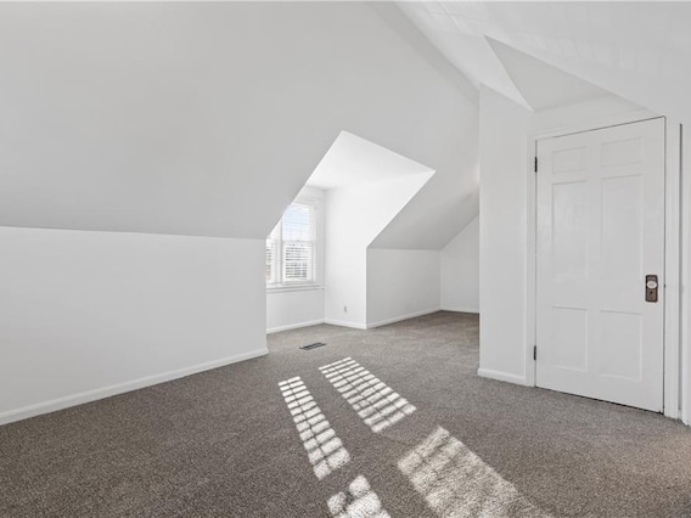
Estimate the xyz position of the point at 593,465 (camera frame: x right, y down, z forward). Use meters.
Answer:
(1.32, 1.10, 2.07)

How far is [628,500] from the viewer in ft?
5.83

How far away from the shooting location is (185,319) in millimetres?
3591

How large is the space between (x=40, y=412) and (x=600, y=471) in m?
3.57

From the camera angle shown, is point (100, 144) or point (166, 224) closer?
point (100, 144)

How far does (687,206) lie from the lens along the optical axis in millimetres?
2640

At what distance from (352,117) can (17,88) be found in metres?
2.49

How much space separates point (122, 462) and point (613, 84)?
3.00 metres

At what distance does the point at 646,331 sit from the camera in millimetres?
2819

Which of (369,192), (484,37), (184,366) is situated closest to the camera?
(484,37)

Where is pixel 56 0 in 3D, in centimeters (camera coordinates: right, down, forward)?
(-139, -124, 178)

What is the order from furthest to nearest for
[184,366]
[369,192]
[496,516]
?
[369,192]
[184,366]
[496,516]

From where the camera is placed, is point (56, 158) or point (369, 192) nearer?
point (56, 158)

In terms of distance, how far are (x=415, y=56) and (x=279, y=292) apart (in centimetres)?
369

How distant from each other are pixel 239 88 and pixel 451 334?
4.33 meters

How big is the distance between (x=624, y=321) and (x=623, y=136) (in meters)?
1.38

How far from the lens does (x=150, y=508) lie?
1.66 m

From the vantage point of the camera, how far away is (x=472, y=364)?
4.02 metres

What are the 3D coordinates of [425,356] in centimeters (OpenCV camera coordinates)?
(89, 110, 432)

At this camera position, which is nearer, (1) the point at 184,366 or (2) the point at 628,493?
(2) the point at 628,493

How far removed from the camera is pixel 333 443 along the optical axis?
89.5 inches

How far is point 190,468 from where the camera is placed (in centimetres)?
198

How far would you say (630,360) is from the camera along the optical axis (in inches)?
114
